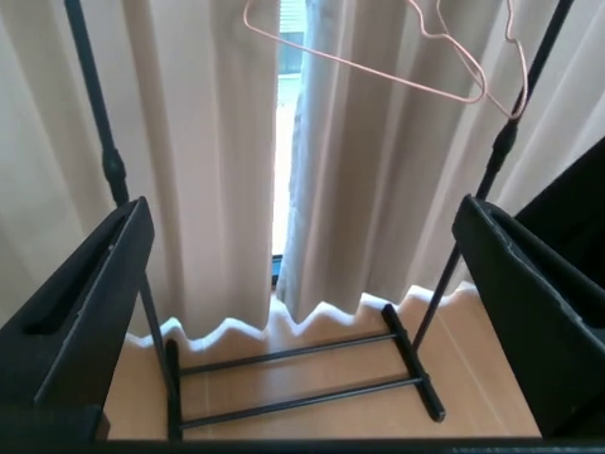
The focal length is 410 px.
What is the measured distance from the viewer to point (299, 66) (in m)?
0.85

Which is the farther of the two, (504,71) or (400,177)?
(400,177)

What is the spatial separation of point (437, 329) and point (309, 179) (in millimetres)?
801

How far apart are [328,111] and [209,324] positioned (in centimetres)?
79.7

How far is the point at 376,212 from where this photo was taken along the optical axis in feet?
3.74

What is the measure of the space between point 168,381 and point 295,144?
2.353 feet

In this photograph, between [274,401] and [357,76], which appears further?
[274,401]

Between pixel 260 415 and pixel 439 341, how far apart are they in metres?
0.65

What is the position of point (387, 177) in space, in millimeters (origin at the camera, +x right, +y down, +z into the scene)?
(216, -129, 1078)

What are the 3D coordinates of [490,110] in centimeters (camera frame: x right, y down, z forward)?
(47.3, -29.5, 106.9)

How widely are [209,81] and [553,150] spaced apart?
0.94 metres

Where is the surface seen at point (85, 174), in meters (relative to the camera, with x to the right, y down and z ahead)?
(-0.481, -0.116, 0.883)

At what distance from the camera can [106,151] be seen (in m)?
0.62

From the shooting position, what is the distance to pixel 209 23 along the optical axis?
2.438 ft

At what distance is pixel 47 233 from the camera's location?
958 mm

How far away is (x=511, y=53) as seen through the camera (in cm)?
96.8

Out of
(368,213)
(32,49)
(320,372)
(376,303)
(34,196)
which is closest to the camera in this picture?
(32,49)

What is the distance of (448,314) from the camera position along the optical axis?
150.7 centimetres

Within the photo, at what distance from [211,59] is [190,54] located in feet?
0.14

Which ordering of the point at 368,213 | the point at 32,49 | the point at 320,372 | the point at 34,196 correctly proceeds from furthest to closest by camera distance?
the point at 320,372, the point at 368,213, the point at 34,196, the point at 32,49

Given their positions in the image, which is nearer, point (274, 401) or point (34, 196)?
point (34, 196)

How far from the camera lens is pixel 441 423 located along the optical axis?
1213 mm

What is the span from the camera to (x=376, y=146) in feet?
3.23
